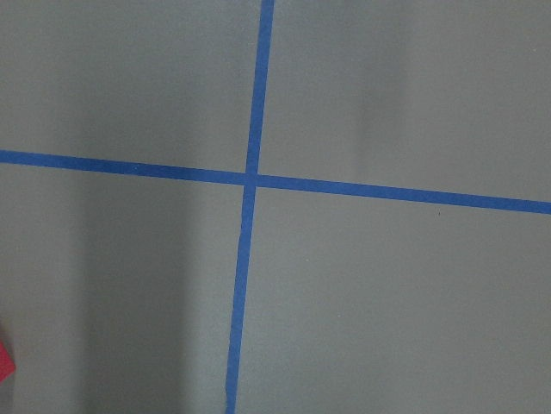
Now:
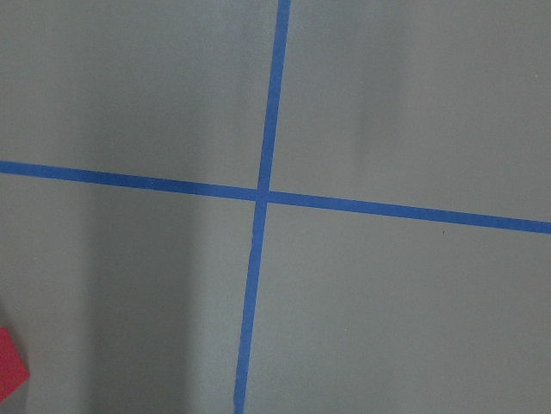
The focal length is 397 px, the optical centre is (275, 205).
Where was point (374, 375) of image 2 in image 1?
[370, 363]
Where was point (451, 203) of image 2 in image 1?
[446, 184]
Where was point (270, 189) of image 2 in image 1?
[259, 173]
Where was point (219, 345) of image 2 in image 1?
[210, 333]
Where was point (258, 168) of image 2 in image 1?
[246, 151]
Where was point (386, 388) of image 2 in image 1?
[382, 376]
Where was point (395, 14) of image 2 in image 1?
out of view
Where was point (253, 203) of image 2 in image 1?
[241, 187]
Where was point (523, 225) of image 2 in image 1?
[523, 206]
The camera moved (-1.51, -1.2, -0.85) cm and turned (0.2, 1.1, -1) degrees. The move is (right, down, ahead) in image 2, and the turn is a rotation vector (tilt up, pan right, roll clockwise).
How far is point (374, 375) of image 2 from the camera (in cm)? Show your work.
Match in image 1: (370, 363)
Lens distortion: small
Without the rotation = (370, 363) rotated by (-0.2, -1.1, 1) degrees = (359, 365)
Disparity in x = 359 − 374 = -15 px
Pixels from centre = 359 − 275 = 84 px
Depth = (focal length × move right − pixels from centre × move ahead) / disparity = (397 × (-1.51) − 84 × (-0.85)) / (-15) = (-599.47 − (-71.4)) / (-15) = -528.07 / (-15) = 35.2 cm
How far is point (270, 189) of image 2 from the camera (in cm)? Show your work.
Match in image 1: (259, 173)
Lens distortion: small
Without the rotation = (259, 173) rotated by (-0.2, -1.1, 1) degrees = (252, 174)
Disparity in x = 252 − 270 = -18 px
Pixels from centre = 252 − 275 = -23 px
Depth = (focal length × move right − pixels from centre × move ahead) / disparity = (397 × (-1.51) − (-23) × (-0.85)) / (-18) = (-599.47 − 19.55) / (-18) = -619.02 / (-18) = 34.4 cm
